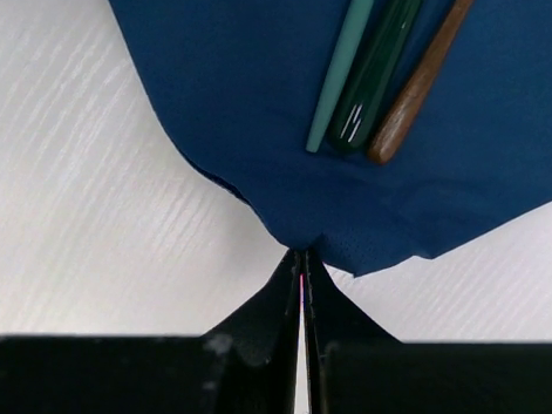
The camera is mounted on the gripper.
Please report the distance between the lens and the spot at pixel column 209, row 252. 20.2 centimetres.
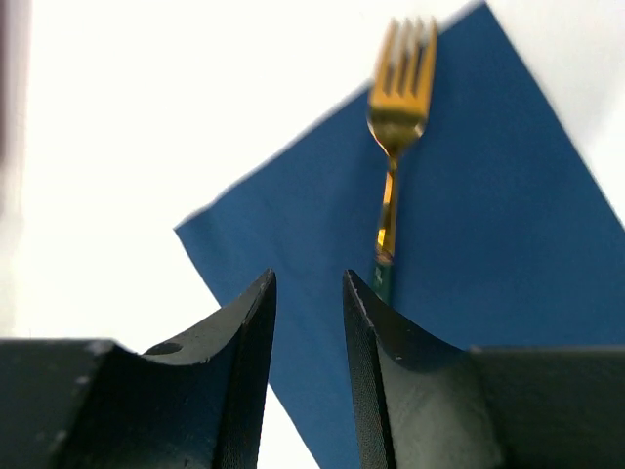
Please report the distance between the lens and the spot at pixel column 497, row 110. 16.3 centimetres.
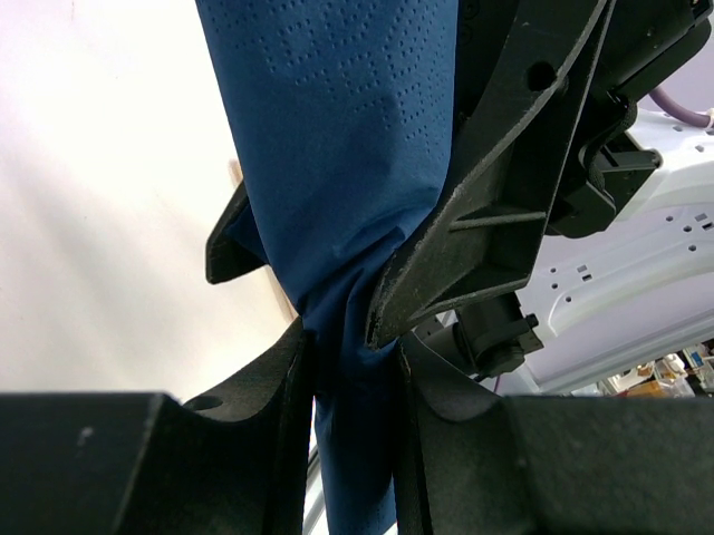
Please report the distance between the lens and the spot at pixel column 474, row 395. 8.1 centimetres.
